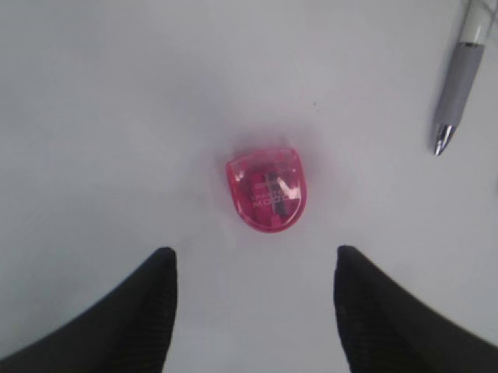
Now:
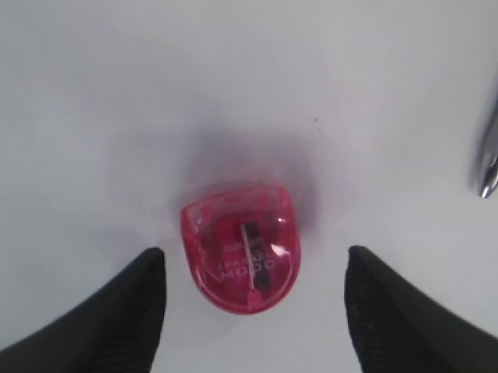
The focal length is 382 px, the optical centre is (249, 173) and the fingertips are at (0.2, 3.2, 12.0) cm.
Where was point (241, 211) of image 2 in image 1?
[265, 163]
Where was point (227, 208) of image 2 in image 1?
[256, 161]
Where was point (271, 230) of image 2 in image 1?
[285, 175]
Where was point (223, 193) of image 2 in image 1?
[253, 151]
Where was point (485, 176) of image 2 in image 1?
[436, 140]
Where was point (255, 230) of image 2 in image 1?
[275, 174]
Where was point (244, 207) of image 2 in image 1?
[267, 160]
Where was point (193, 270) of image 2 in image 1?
[235, 203]
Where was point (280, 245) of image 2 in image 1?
[293, 186]
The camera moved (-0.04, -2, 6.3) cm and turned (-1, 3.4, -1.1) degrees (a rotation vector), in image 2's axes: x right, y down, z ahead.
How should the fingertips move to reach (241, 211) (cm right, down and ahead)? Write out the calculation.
In image 1: (265, 163)
Lens distortion: small
With the camera's turn undone = (265, 163) rotated by (1, -3.4, 1.1) degrees = (243, 156)
Disparity in y = 156 − 211 = -55 px
Pixels from centre = 156 − 173 = -17 px
Depth = (focal length × move down − pixels from centre × move ahead) ÷ disparity = (382 × (-2) − (-17) × 6.3) ÷ (-55) = (-764 − (-107.1)) ÷ (-55) = -656.9 ÷ (-55) = 11.9 cm
Right of the camera = (x − centre x) × depth ÷ focal length = (241 − 249) × 11.9 ÷ 382 = -0.2 cm
Down from the camera = (y − centre y) × depth ÷ focal length = (211 − 173) × 11.9 ÷ 382 = 1.2 cm
Offset = (right, down, depth) − fingertips = (-0.2, 1.2, 11.9) − (0.2, 3.2, 12.0) = (-0.4, -2.0, -0.1) cm
Is that point where the fingertips would close? no
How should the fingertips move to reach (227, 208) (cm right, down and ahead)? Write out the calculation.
In image 1: (256, 161)
Lens distortion: small
With the camera's turn undone = (256, 161) rotated by (1, -3.4, 1.1) degrees = (234, 154)
Disparity in y = 154 − 208 = -54 px
Pixels from centre = 154 − 173 = -19 px
Depth = (focal length × move down − pixels from centre × move ahead) ÷ disparity = (382 × (-2) − (-19) × 6.3) ÷ (-54) = (-764 − (-119.7)) ÷ (-54) = -644.3 ÷ (-54) = 11.9 cm
Right of the camera = (x − centre x) × depth ÷ focal length = (227 − 249) × 11.9 ÷ 382 = -0.7 cm
Down from the camera = (y − centre y) × depth ÷ focal length = (208 − 173) × 11.9 ÷ 382 = 1.1 cm
Offset = (right, down, depth) − fingertips = (-0.7, 1.1, 11.9) − (0.2, 3.2, 12.0) = (-0.9, -2.1, -0.1) cm
Is that point where the fingertips would close? no
